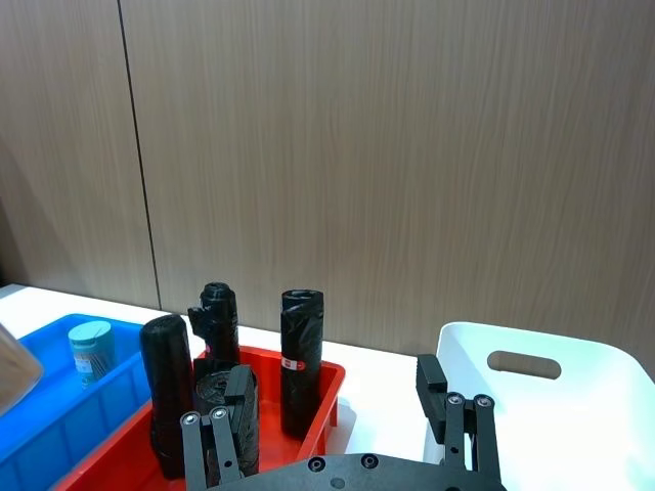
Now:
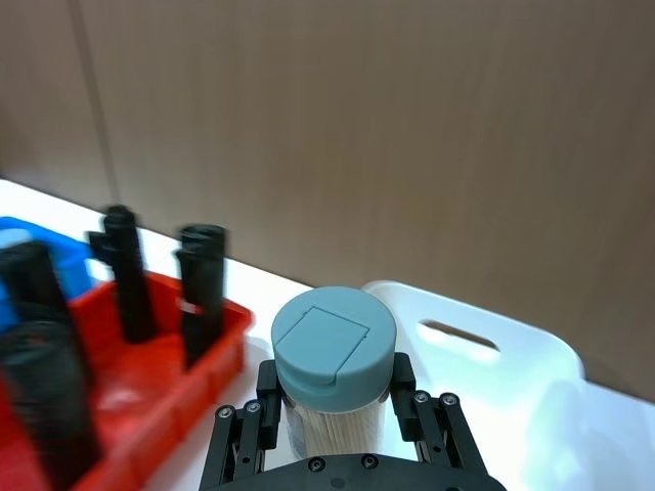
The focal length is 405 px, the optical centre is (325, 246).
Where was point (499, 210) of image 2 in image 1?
[529, 253]
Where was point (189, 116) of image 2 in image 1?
[242, 207]
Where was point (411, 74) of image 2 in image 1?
[444, 155]
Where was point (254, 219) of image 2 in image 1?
hidden
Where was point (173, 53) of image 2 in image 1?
[229, 157]
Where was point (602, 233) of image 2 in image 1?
[615, 261]
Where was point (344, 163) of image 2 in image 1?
[390, 231]
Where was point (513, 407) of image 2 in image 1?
[585, 419]
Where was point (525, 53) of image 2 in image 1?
[532, 133]
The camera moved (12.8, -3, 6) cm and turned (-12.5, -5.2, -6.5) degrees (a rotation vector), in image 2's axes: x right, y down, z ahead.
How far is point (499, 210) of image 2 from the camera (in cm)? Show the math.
In image 1: (529, 253)
Lens distortion: small
Corrected for the turn = (529, 253) rotated by (12.5, 5.2, 6.5) degrees = (584, 189)
Shift in x = 584 - 499 = 85 px
Pixels from centre = 584 - 325 = 259 px
Depth = (focal length · move right - pixels from centre · move ahead) / shift = (405 · 12.8 - 259 · 6) / 85 = (5184 - 1554) / 85 = 3630 / 85 = 42.7 cm
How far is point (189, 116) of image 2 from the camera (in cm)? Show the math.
In image 1: (242, 207)
Lens distortion: small
Corrected for the turn = (242, 207) rotated by (12.5, 5.2, 6.5) degrees = (287, 108)
Shift in x = 287 - 189 = 98 px
Pixels from centre = 287 - 325 = -38 px
Depth = (focal length · move right - pixels from centre · move ahead) / shift = (405 · 12.8 - (-38) · 6) / 98 = (5184 - (-228)) / 98 = 5412 / 98 = 55.2 cm
